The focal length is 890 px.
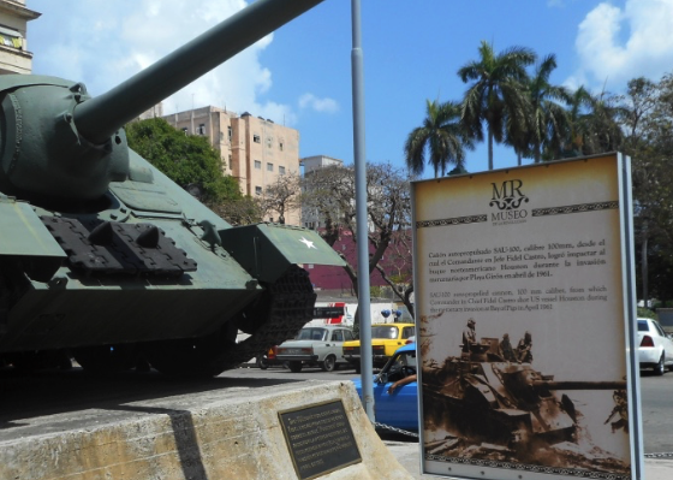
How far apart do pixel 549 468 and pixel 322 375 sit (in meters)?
16.8

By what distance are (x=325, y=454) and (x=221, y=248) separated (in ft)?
6.66

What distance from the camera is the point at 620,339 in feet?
11.1

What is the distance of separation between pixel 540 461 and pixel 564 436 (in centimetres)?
14

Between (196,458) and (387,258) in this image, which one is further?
(387,258)

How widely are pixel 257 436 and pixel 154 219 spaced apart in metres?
2.26

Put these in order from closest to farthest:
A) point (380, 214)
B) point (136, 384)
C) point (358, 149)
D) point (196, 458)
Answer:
point (196, 458)
point (136, 384)
point (358, 149)
point (380, 214)

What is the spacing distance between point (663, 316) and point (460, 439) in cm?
3659

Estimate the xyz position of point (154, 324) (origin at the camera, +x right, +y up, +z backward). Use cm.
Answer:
(-132, -61, -636)

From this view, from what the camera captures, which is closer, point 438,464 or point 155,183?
point 438,464

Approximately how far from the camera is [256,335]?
23.6 ft

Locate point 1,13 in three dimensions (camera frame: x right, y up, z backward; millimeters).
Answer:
(-13387, 9044, -34994)

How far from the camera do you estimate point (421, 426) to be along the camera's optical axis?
3904mm

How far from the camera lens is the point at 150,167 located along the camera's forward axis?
25.8ft

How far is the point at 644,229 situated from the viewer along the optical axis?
41.1 m

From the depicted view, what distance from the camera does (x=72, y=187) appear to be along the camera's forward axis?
20.1ft

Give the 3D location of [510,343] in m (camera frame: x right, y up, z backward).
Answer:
(0.70, -0.42, -3.61)

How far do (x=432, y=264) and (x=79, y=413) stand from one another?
2652 mm

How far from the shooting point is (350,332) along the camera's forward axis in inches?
953

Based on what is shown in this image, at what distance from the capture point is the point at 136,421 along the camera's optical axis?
15.7 ft

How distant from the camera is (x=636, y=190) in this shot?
1474 inches

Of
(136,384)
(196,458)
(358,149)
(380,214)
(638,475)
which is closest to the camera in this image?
(638,475)

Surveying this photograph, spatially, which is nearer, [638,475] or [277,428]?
[638,475]
